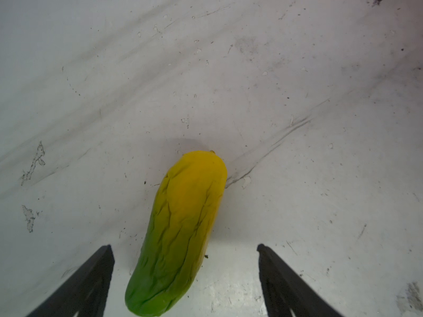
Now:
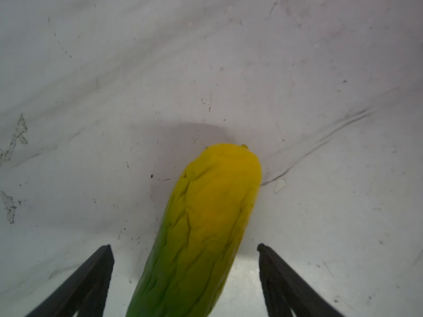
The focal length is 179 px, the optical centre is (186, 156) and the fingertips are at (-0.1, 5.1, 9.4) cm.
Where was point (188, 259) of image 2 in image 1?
[170, 236]
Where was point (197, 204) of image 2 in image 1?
[175, 195]
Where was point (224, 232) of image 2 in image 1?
[195, 213]
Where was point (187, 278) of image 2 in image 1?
[170, 252]
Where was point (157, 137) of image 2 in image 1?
[148, 151]
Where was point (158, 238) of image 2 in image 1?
[148, 227]
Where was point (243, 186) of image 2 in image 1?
[207, 179]
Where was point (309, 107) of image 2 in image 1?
[264, 119]
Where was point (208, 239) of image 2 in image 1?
[183, 220]
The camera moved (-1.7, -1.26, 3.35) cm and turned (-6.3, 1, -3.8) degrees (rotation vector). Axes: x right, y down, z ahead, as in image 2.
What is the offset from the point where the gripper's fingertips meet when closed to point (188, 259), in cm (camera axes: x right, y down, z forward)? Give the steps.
In image 1: (170, 236)
Lens distortion: small
Without the rotation = (170, 236) rotated by (6.3, -1, 3.8) degrees = (163, 212)
Shift in y = 212 - 259 = -47 px
Pixels from centre = 212 - 156 = 56 px
Depth = (focal length * move down - pixels from centre * move ahead) / shift = (179 * (-1.26) - 56 * 3.35) / (-47) = (-225.54 - 187.6) / (-47) = -413.14 / (-47) = 8.8 cm
Right of the camera ≈ 0.1 cm
Down from the camera ≈ 4.7 cm
Offset = (right, down, depth) - fingertips = (0.1, 4.7, 8.8) - (-0.1, 5.1, 9.4) = (0.2, -0.4, -0.6) cm
Between the fingers? yes
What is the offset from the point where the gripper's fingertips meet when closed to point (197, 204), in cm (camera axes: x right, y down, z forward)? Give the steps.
In image 1: (175, 195)
Lens distortion: small
Without the rotation = (175, 195) rotated by (6.3, -1, 3.8) degrees = (170, 174)
Shift in y = 174 - 204 = -30 px
Pixels from centre = 174 - 156 = 18 px
Depth = (focal length * move down - pixels from centre * move ahead) / shift = (179 * (-1.26) - 18 * 3.35) / (-30) = (-225.54 - 60.3) / (-30) = -285.84 / (-30) = 9.5 cm
Right of the camera ≈ 0.6 cm
Down from the camera ≈ 2.4 cm
Offset = (right, down, depth) - fingertips = (0.6, 2.4, 9.5) - (-0.1, 5.1, 9.4) = (0.7, -2.7, 0.1) cm
Between the fingers? no
